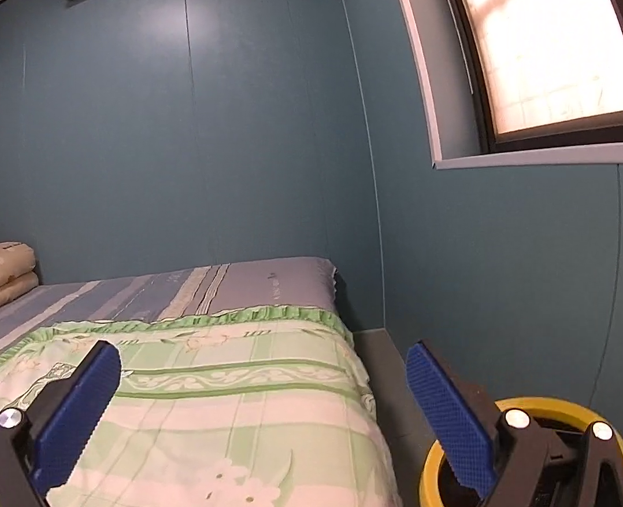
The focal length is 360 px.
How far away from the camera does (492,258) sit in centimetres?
71.2

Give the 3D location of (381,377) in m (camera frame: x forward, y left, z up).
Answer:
(1.467, -0.315, -0.536)

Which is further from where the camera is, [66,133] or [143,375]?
[66,133]

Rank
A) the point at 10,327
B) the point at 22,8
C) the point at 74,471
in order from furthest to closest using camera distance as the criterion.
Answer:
the point at 22,8 → the point at 10,327 → the point at 74,471

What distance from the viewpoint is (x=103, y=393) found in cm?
9.2

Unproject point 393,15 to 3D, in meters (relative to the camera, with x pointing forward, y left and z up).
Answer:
(0.985, -0.303, 0.787)

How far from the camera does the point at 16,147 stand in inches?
64.57

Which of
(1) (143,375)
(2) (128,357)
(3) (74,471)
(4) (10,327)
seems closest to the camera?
(3) (74,471)

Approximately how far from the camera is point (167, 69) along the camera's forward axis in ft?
5.31

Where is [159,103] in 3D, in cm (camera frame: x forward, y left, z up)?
(165.7, 79.6, 80.2)

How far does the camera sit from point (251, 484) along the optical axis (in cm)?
36.5

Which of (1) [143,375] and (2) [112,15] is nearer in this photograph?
(1) [143,375]

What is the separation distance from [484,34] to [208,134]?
1.38 metres

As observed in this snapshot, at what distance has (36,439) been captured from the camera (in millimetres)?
57

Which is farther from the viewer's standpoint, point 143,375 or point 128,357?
point 128,357

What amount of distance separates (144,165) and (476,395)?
76.70 inches

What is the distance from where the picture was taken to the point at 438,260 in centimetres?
104.6

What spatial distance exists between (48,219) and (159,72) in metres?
1.13

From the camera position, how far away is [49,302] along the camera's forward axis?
4.607 feet

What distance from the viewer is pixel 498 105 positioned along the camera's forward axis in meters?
0.83

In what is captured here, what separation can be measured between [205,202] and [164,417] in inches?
54.88

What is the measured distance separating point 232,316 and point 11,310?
4.215 feet

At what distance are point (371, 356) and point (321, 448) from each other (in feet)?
4.21
